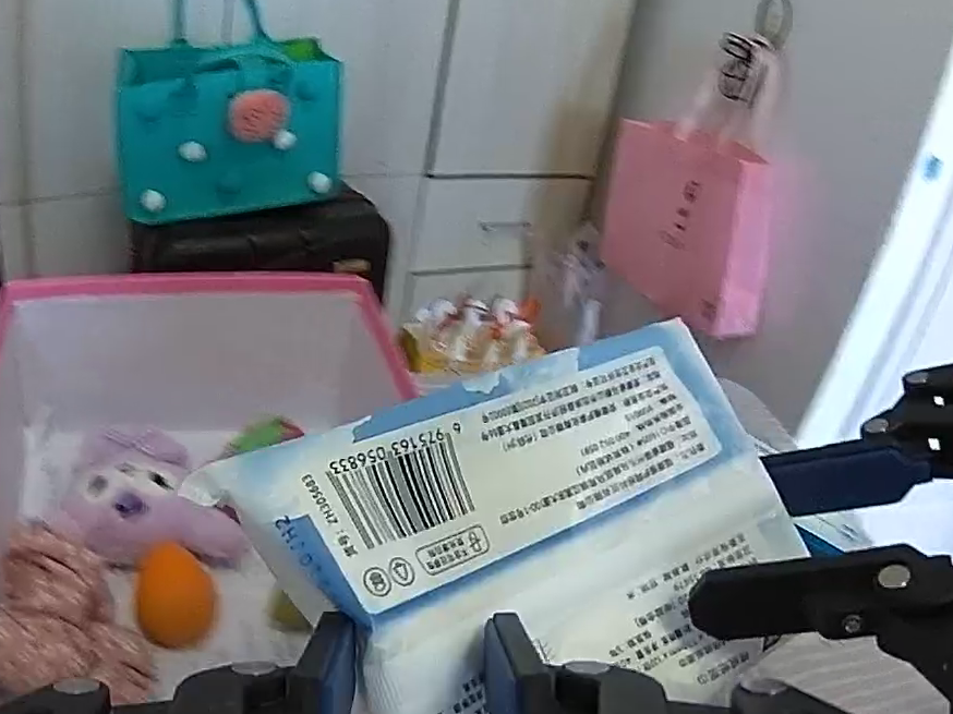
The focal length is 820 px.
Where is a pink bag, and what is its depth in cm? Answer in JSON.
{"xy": [688, 240], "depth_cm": 111.8}
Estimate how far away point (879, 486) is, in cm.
18.5
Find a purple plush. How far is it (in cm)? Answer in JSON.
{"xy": [143, 491], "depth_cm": 39.0}
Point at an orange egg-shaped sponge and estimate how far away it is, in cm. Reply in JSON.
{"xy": [178, 594], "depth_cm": 35.3}
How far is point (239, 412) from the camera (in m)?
0.484
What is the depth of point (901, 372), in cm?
100.8
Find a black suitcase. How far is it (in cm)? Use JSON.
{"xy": [263, 245], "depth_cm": 102.3}
